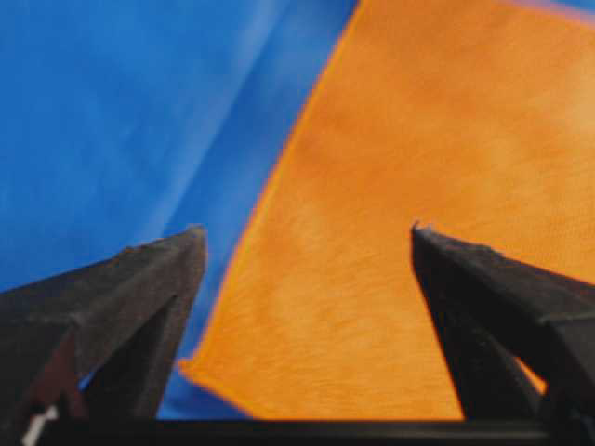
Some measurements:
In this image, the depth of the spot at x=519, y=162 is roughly 12 inches.
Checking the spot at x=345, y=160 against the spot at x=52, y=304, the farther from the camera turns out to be the spot at x=345, y=160.
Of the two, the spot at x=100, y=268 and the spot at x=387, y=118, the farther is the spot at x=387, y=118.
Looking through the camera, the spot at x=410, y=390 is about 10 inches away.
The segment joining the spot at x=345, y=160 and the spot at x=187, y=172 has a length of 3 inches.
